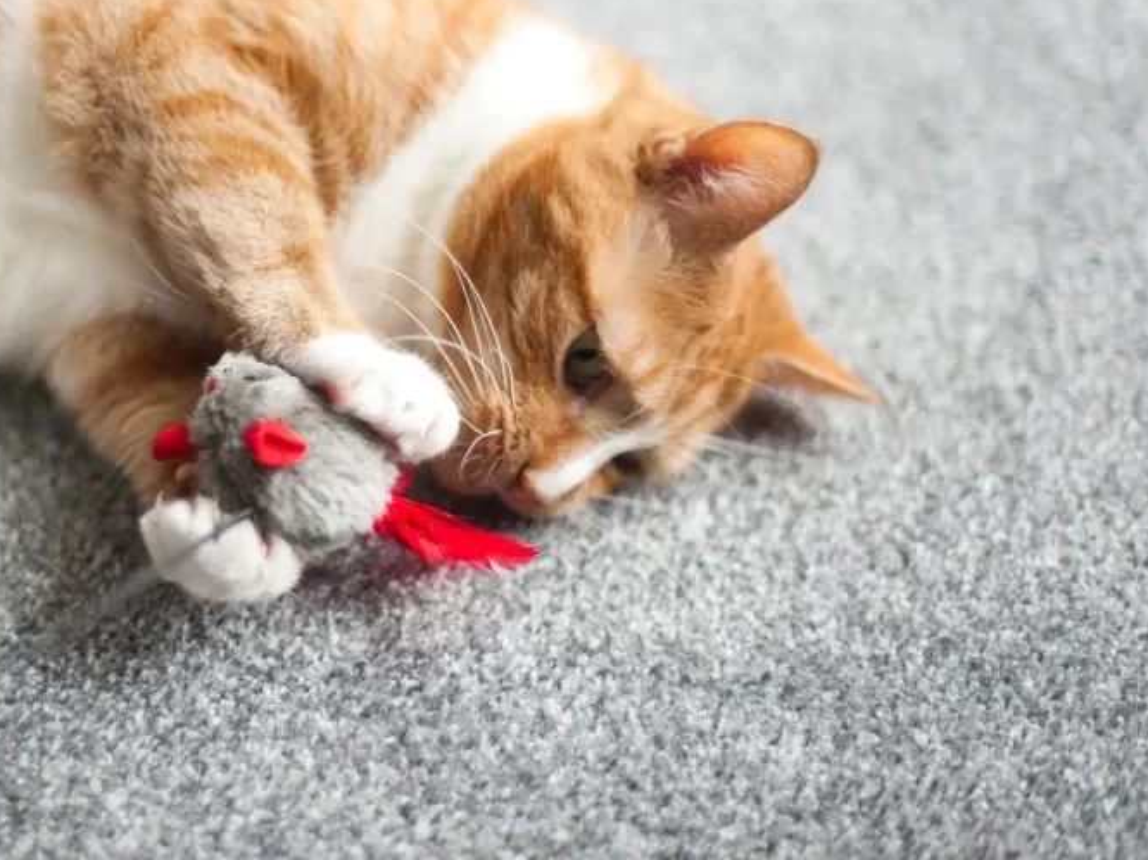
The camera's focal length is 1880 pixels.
1. how far away is the toy mouse at x=313, y=470 from the camera in this shot
46.3 cm
2. From where the camera sits, does the red feather at x=449, y=537 lie nearer than the point at x=1105, y=339?
yes
3. How far are the red feather at x=449, y=537 and the toy mouse at x=313, y=470 from each other?
5.8 cm
4. Depth to the point at x=1078, y=522, please.
53.5 cm
5. camera to the point at x=793, y=40 distance pls
72.6 cm
